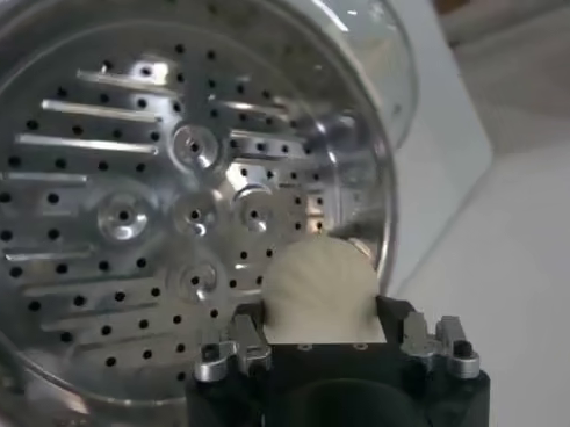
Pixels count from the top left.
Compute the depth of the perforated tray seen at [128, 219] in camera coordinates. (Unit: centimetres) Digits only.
28

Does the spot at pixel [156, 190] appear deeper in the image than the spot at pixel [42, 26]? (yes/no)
Yes.

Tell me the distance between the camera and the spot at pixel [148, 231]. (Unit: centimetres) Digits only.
28

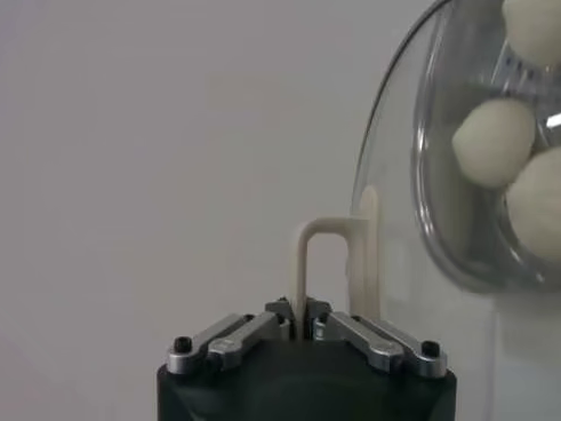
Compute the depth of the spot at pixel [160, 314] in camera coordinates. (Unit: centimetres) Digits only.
55

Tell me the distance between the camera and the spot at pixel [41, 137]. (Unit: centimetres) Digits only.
57

